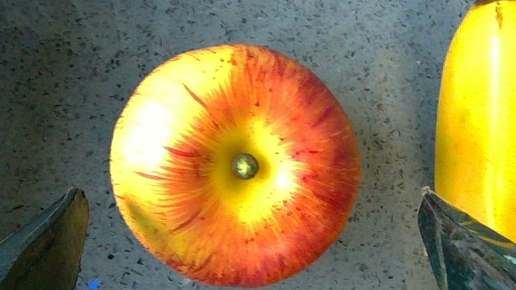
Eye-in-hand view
how far ahead along the gripper direction is the apple at 234,164
Give it in cm.
~0.8 centimeters.
left/right distance from the fingertips to the apple at 234,164
Give it in cm.
Left: 0.3 centimeters.
In the wrist-mounted camera's picture, how far above or below the tool's aim does the apple at 234,164 appear? Give it in cm.
Up: 0.6 centimeters.
